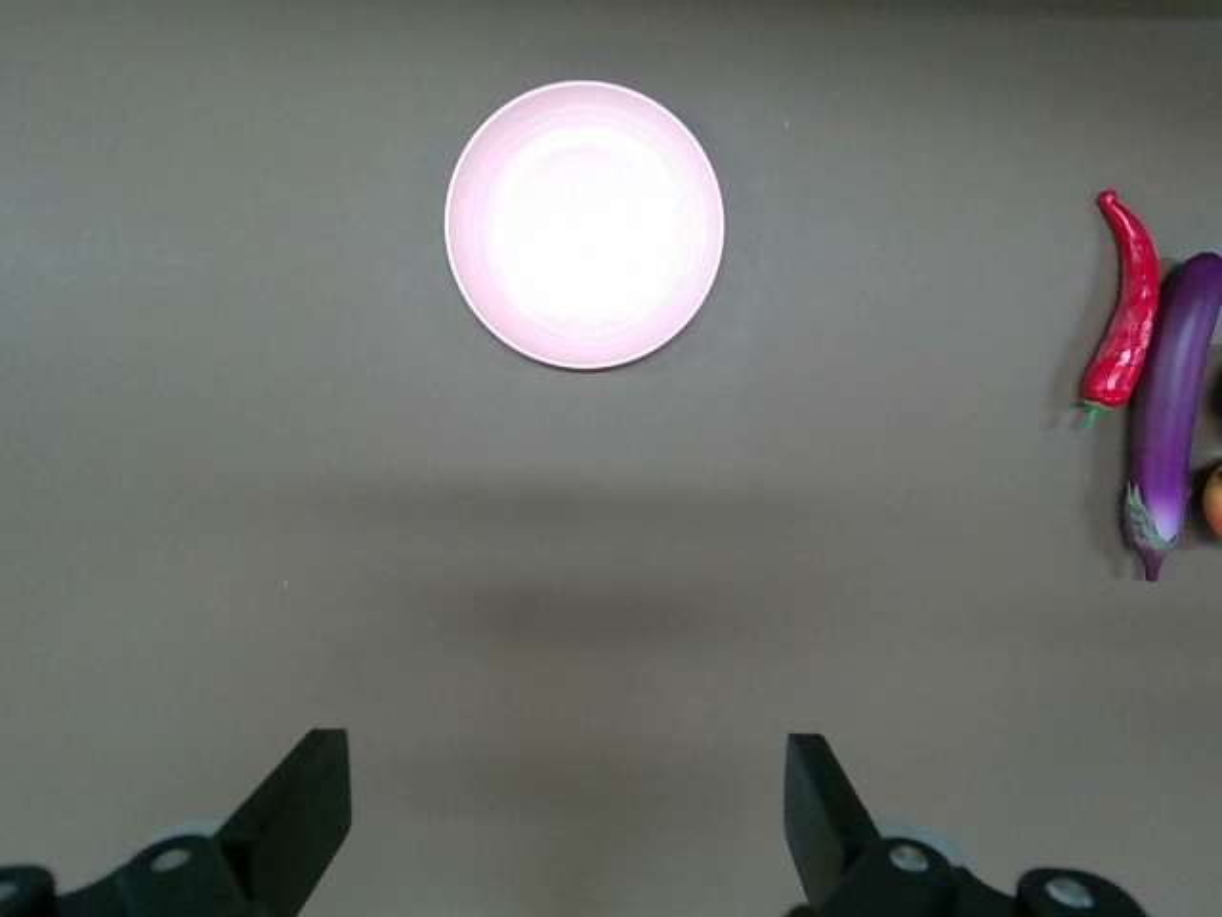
The pink plate is approximately 0.197 m in width.
